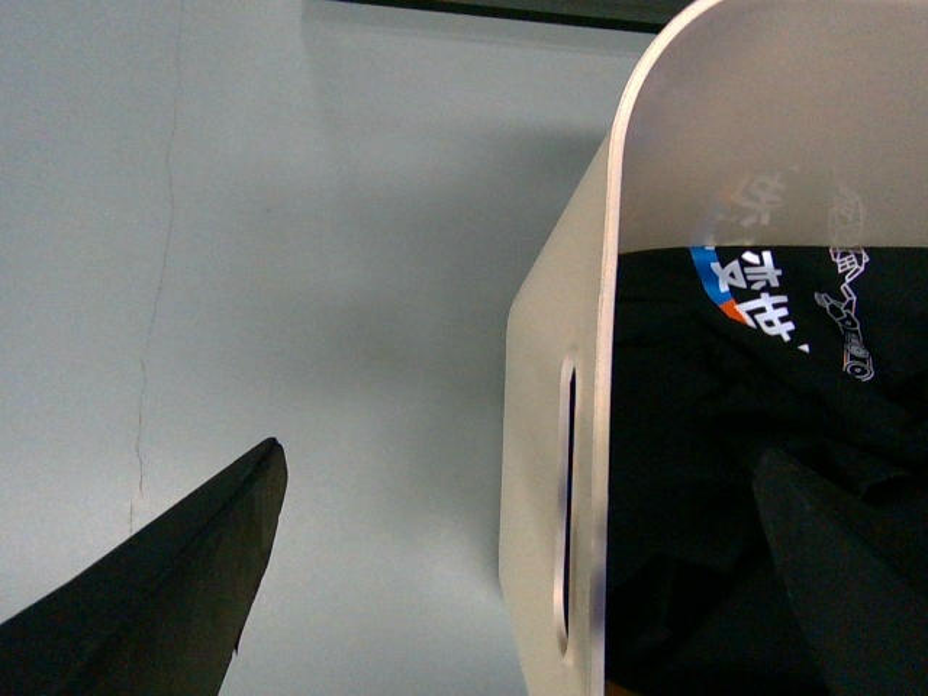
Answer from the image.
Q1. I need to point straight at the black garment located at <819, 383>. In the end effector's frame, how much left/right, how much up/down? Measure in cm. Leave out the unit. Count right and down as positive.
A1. (17.8, 9.7)

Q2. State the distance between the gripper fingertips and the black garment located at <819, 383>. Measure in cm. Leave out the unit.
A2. 26.8

